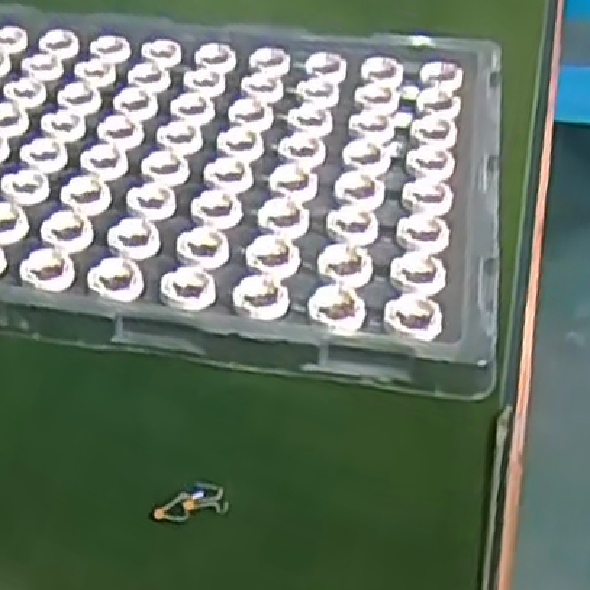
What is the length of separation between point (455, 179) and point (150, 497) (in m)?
0.219

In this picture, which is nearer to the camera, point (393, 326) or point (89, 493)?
point (89, 493)

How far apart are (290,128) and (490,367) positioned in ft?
0.602

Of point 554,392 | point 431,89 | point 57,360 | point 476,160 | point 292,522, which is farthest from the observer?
point 554,392

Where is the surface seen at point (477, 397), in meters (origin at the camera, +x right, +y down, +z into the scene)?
(0.069, 0.039, 0.413)

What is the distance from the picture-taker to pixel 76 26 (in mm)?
611

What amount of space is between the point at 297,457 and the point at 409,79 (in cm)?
26.4

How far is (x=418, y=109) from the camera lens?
0.553 m

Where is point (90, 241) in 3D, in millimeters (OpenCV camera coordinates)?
(-92, -24, 468)

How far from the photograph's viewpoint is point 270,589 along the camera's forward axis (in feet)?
1.154

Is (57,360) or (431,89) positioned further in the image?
(431,89)

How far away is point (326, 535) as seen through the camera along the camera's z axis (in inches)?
14.39

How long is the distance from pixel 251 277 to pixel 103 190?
9.5 cm

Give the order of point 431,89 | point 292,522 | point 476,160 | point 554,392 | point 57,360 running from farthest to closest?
point 554,392 → point 431,89 → point 476,160 → point 57,360 → point 292,522

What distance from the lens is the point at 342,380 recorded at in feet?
1.369

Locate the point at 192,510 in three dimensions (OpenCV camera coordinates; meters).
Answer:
(-0.036, 0.076, 0.372)

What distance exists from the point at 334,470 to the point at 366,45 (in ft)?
0.950

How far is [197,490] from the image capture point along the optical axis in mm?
377

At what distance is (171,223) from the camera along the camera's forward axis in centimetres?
48.1

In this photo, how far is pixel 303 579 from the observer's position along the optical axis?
0.354m

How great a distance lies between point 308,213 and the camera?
484 millimetres

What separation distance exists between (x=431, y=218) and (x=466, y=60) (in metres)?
0.139
